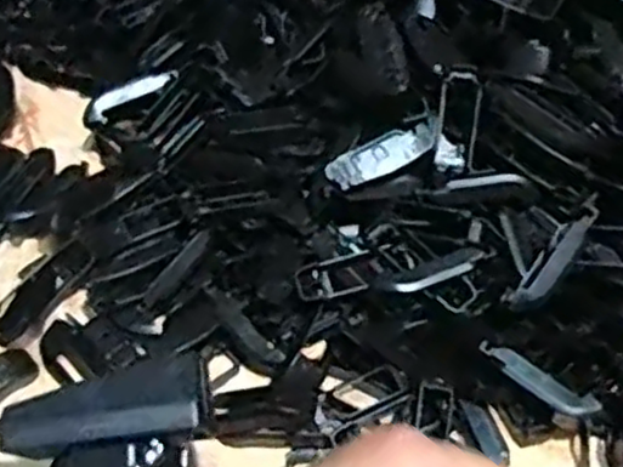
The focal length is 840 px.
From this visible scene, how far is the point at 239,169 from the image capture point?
395mm

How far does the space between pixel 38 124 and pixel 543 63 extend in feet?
0.891

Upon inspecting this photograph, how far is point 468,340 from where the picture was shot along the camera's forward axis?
1.221 feet

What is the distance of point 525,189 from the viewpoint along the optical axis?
385 mm

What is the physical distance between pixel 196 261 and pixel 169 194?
0.037 meters

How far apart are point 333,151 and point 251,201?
0.047m

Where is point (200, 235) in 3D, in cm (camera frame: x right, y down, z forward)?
(-5.2, 0.1, 39.1)

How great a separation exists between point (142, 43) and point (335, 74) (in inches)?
5.01

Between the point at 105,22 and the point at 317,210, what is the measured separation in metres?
0.190

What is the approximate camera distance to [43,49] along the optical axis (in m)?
0.498

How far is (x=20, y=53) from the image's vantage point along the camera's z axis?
1.625 ft

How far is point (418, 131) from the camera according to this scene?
15.23 inches

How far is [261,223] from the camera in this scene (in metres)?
0.396

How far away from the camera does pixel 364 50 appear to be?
0.409 metres

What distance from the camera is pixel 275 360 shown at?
0.370 meters

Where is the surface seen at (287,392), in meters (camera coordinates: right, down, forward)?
(-0.011, 0.069, 0.359)

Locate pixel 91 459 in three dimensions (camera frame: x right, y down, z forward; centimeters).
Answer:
(-7.3, 7.4, 26.9)
